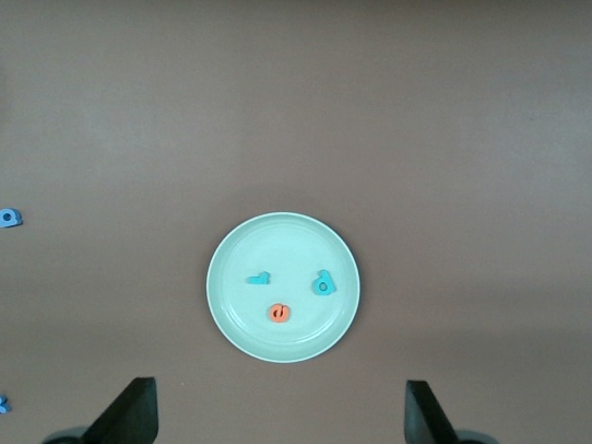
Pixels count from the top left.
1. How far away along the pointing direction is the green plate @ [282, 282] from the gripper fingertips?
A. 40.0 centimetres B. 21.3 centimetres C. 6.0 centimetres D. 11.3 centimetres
A.
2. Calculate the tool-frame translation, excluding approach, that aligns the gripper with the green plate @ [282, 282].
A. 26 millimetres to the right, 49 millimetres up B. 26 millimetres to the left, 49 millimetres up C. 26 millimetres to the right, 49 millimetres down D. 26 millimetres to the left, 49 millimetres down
D.
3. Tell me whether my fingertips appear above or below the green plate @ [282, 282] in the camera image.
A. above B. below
B.
